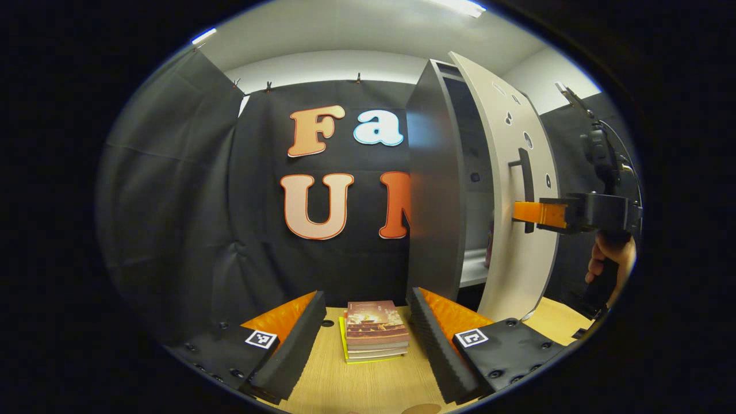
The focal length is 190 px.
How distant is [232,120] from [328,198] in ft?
2.494

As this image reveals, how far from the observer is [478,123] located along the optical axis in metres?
0.622

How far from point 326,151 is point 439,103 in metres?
0.555

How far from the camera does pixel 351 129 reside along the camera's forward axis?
783 mm

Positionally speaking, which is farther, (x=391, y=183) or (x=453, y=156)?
(x=391, y=183)

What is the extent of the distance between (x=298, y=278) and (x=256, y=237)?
0.966ft

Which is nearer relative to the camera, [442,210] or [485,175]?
[442,210]

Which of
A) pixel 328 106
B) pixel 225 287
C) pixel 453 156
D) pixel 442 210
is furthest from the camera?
pixel 328 106

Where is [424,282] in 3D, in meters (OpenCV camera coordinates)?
(0.164, 0.235, 0.469)

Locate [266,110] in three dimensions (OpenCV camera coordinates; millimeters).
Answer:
(-550, -623, 758)

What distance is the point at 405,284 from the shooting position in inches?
29.51

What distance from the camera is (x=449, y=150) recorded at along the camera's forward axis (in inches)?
13.11

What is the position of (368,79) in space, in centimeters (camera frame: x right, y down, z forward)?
(1.3, -86.7, 81.6)

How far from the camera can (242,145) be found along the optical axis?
728 millimetres

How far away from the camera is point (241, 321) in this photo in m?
0.557

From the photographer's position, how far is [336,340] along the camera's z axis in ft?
1.591

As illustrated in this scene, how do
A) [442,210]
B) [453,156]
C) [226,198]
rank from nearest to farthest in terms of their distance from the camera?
[453,156] < [442,210] < [226,198]

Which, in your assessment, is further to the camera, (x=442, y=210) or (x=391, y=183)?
(x=391, y=183)

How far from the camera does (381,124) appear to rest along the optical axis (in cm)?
79.1

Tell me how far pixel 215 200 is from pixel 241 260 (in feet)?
1.100

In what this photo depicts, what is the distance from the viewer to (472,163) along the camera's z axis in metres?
0.617

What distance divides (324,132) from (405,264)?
2.531 feet

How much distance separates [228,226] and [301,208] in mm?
377
